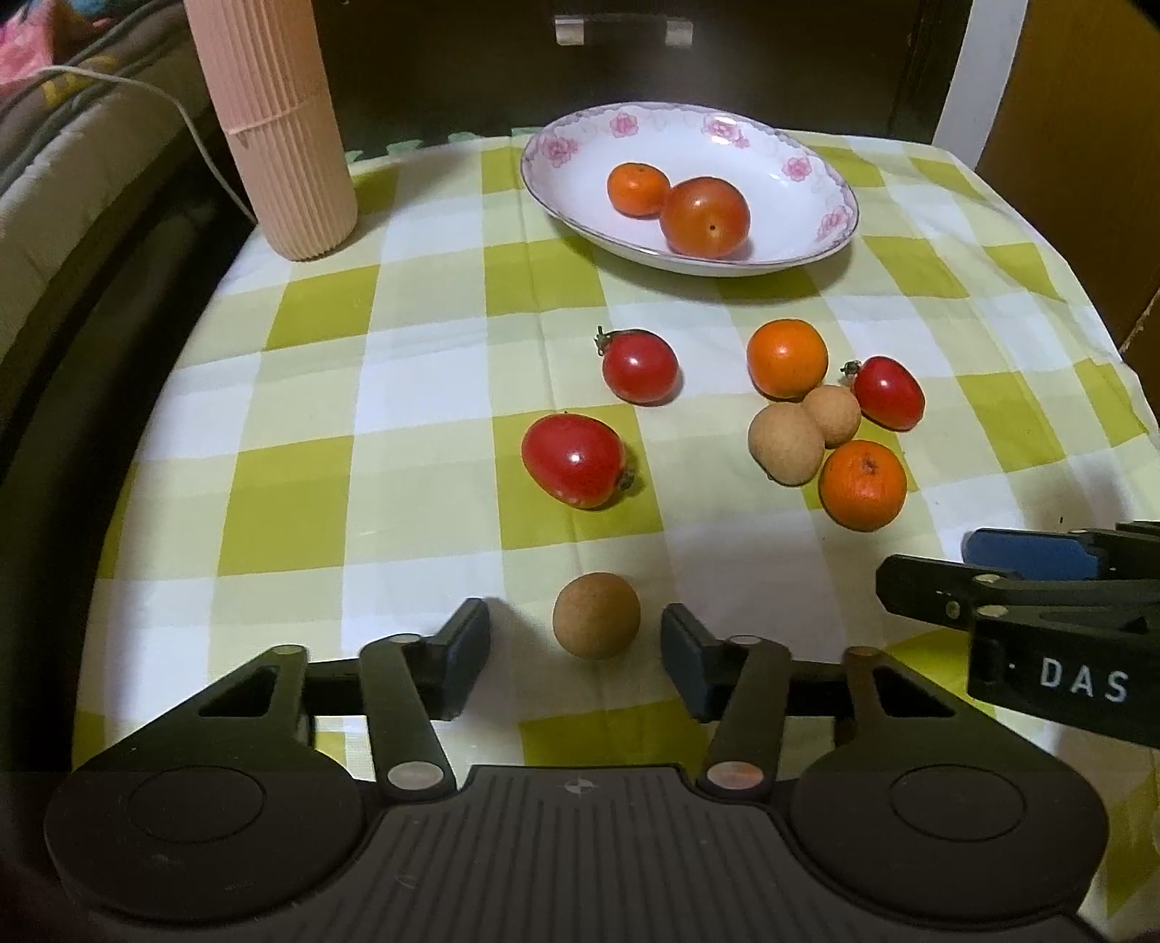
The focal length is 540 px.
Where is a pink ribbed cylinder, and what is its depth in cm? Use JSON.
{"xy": [308, 171], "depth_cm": 21.6}
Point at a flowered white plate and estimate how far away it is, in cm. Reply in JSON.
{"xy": [803, 211], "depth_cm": 26.4}
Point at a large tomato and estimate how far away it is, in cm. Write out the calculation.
Pixel: (573, 456)
Endpoints: (545, 416), (607, 501)
Apparent span = √((607 - 545)² + (501 - 416)²) = 105 px
Physical span ≈ 3.5 cm
Depth = focal length · physical span / apparent span = 540 · 3.5 / 105 = 18.0 cm
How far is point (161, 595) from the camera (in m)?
0.164
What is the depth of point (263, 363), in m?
0.223
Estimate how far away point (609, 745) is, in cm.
14.9
